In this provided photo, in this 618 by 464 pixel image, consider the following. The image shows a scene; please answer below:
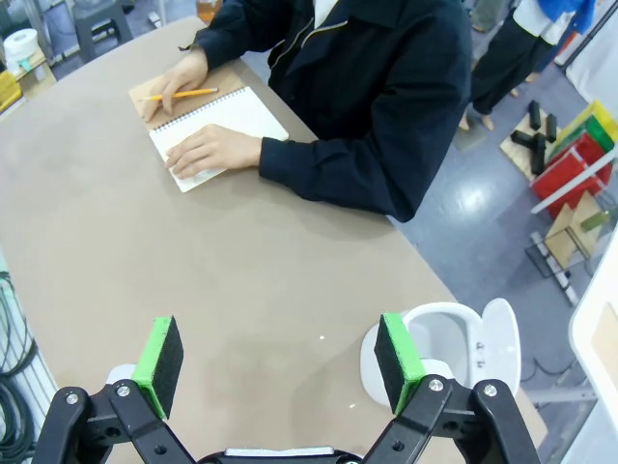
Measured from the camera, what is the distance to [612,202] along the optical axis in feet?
4.72

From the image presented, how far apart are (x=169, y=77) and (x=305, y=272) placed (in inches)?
16.53

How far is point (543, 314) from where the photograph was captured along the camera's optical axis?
156.8 cm

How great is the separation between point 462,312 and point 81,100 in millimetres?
779

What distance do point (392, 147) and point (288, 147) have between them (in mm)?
159

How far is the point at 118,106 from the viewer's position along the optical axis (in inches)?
22.93

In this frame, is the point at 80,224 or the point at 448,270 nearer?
the point at 80,224

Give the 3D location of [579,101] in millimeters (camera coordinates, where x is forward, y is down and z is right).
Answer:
(2384, -1287, 2512)

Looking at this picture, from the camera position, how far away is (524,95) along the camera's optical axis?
2.20 meters

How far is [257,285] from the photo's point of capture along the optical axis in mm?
508

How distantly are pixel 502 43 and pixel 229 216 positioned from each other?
5.335ft

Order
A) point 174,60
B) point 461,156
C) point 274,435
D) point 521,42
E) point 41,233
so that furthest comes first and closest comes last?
point 461,156, point 521,42, point 174,60, point 41,233, point 274,435

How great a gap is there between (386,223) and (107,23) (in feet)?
7.69

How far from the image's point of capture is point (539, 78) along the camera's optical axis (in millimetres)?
2351

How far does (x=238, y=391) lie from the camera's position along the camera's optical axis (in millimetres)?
452

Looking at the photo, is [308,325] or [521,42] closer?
[308,325]

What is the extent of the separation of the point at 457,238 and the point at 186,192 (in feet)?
4.71

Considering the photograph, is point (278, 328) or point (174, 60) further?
point (174, 60)

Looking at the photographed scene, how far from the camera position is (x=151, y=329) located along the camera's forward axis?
1.514ft

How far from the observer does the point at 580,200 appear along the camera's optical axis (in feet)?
4.70

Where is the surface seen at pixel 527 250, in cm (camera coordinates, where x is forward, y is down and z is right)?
(168.6, 5.7, 120.5)

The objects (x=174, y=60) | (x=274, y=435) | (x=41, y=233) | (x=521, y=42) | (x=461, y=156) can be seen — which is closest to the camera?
(x=274, y=435)

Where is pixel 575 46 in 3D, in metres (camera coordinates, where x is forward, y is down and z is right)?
(2.260, -1.837, 2.520)
